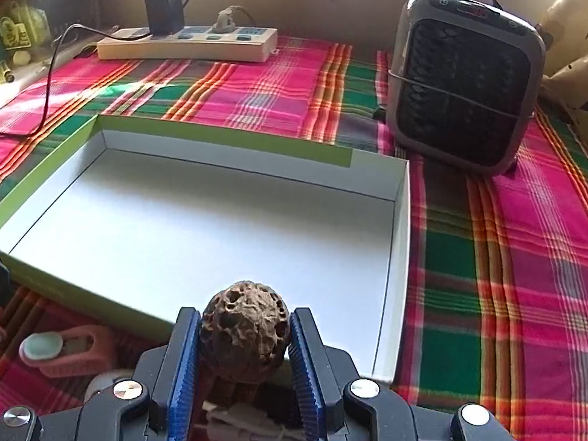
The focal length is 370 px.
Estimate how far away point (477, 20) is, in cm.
18.9
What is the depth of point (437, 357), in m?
0.17
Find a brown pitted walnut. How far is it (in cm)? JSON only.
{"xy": [245, 331], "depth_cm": 10.4}
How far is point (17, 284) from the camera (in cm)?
20.9
